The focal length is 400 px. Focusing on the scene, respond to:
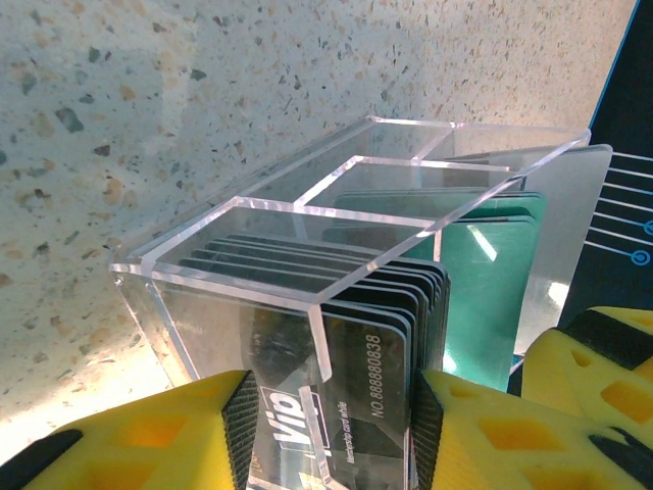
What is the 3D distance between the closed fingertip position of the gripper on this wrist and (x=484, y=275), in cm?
5.1

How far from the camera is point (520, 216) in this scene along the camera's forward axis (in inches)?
3.94

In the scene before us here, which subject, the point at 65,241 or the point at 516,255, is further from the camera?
the point at 516,255

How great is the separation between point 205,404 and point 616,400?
96 millimetres

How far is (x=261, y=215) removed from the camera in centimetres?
9.8

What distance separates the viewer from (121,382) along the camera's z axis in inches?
3.88

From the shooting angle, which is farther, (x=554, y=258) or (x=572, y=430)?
(x=554, y=258)

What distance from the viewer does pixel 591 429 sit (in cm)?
6.3

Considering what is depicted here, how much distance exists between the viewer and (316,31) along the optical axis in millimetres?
108

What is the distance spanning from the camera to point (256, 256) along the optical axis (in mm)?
84

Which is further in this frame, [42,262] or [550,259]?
[550,259]

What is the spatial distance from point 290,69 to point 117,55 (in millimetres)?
45

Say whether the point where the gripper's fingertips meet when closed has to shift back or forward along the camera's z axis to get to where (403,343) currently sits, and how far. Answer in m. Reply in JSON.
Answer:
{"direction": "back", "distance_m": 0.025}

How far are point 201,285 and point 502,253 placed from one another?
0.077 m

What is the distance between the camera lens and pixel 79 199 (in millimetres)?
78

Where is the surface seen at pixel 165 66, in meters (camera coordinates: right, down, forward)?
(-0.033, -0.037, 0.082)

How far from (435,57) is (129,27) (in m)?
0.120

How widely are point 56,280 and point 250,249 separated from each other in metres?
0.039

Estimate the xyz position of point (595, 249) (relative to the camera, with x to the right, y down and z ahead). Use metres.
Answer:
(0.335, 0.006, 0.489)

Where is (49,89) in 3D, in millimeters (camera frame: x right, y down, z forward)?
(-48, -27, 69)

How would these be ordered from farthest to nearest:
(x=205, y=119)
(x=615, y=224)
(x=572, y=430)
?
1. (x=615, y=224)
2. (x=205, y=119)
3. (x=572, y=430)

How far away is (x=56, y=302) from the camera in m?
0.081

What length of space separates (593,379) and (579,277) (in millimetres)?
476

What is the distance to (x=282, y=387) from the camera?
0.279 ft

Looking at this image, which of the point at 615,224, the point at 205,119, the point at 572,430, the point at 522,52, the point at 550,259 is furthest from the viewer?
the point at 615,224

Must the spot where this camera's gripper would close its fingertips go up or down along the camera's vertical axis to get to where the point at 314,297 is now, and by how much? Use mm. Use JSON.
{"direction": "up", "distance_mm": 25}

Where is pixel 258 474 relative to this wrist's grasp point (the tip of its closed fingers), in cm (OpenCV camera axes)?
(-2.0, 3.0, 1.7)
